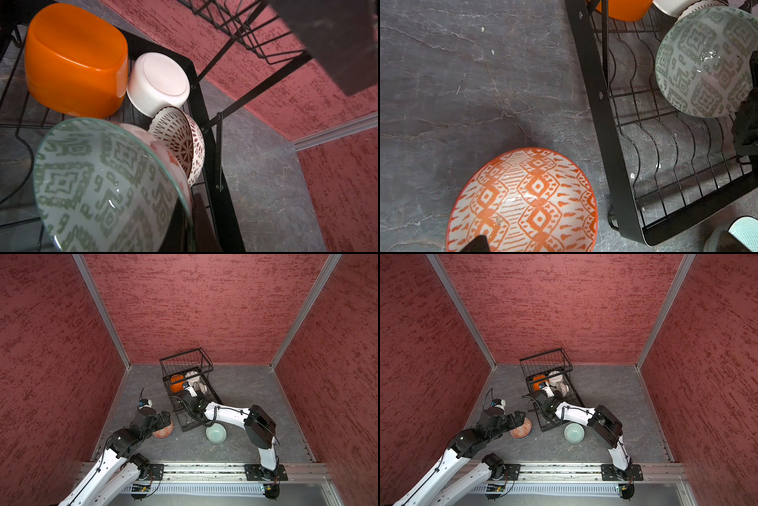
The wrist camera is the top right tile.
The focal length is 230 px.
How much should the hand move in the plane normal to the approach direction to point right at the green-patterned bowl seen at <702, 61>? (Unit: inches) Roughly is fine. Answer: 5 to the right, 1 up
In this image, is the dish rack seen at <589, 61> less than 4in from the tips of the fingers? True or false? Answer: False.
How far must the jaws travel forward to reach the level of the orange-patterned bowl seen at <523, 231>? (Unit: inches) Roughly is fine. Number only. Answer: 4
